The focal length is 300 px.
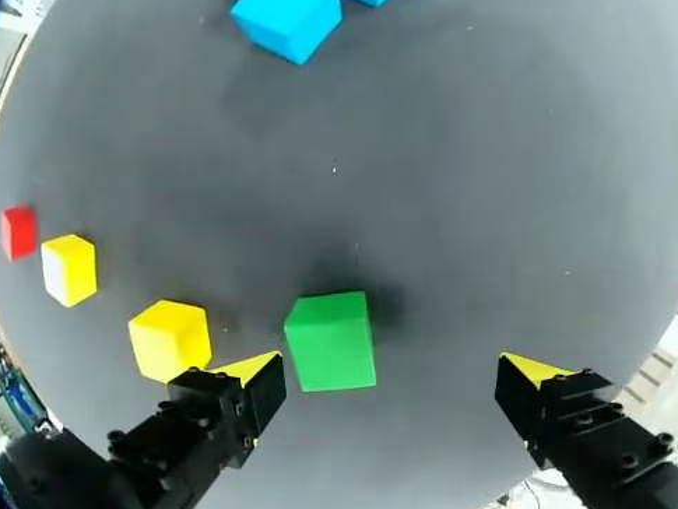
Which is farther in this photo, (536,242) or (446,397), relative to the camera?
(446,397)

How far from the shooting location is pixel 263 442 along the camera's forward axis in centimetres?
15.7

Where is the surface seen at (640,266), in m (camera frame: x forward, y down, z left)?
(0.114, 0.009, -0.193)

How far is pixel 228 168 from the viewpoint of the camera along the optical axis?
0.399 ft

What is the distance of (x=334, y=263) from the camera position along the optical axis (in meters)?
0.127

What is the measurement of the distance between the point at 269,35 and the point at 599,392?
164 millimetres

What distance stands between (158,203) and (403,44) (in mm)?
137

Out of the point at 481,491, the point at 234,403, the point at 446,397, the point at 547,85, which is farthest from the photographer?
the point at 481,491

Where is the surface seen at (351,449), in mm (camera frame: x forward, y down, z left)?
(153, 120, -3)

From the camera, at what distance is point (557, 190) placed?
0.366 feet

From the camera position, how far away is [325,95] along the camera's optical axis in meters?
0.112

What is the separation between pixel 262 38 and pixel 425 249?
0.383 ft

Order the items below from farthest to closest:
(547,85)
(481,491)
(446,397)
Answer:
(481,491) → (446,397) → (547,85)

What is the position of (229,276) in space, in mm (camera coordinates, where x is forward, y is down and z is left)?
(132, 10, 52)

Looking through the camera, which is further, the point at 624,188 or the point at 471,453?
the point at 471,453

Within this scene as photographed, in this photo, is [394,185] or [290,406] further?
[290,406]

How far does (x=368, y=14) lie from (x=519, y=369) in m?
0.158

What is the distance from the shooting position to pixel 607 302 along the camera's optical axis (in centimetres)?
12.1

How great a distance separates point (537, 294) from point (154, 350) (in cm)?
18.8

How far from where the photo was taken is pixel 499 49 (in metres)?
0.099

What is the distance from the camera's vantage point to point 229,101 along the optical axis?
0.115m

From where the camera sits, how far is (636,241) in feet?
0.365

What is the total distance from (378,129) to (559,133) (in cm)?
9.1
